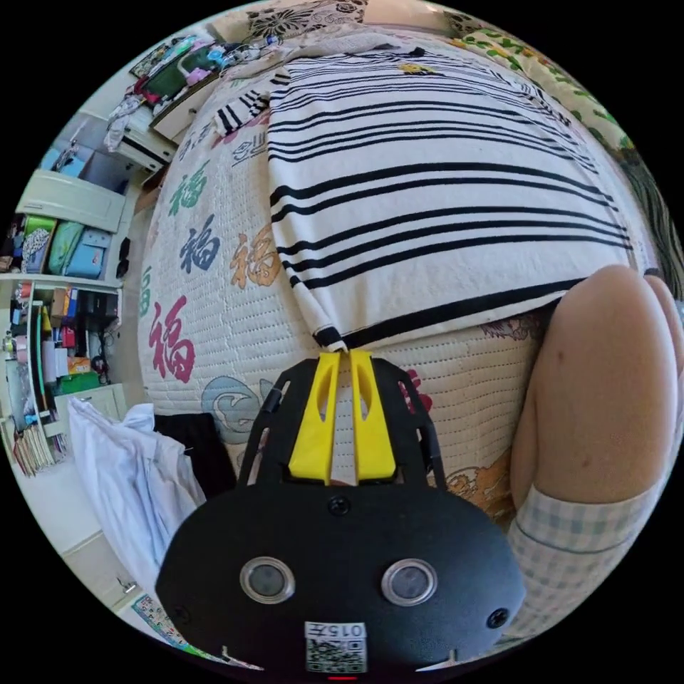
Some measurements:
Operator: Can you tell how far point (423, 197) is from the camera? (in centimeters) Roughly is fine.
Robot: 14 cm
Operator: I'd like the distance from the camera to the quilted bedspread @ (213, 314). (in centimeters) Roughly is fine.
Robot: 19 cm
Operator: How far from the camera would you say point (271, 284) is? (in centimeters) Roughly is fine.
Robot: 17 cm
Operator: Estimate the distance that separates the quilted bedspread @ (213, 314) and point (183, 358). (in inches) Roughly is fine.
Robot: 3 in
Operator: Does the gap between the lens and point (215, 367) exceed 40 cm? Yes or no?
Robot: no
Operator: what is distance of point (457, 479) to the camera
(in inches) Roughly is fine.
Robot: 6 in
